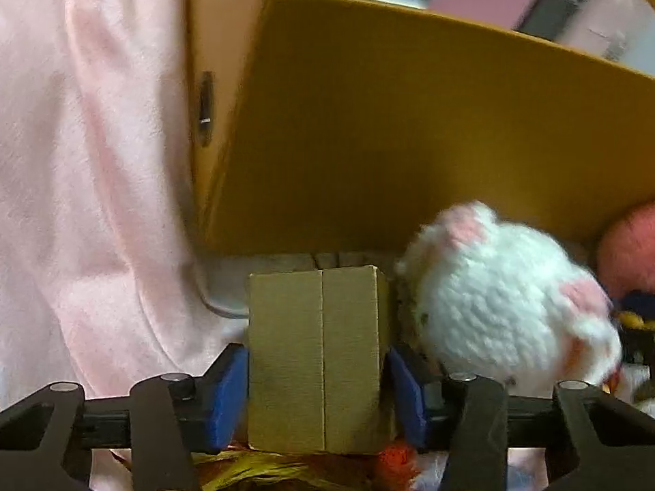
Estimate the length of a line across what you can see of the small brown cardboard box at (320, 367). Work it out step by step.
True size ≈ 5.1 cm
Endpoints: (320, 270), (320, 451)
Size in pixels = 451 - 270 = 181 px
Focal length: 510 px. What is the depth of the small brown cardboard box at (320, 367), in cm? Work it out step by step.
Distance from the camera = focal length * true size / size in pixels = 510 * 5.1 / 181 = 14.4 cm
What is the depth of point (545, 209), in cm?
21.2
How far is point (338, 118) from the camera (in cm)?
14.1
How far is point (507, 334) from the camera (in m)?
0.13
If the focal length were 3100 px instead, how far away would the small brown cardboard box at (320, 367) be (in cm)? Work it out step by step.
Distance from the camera = focal length * true size / size in pixels = 3100 * 5.1 / 181 = 87.3 cm
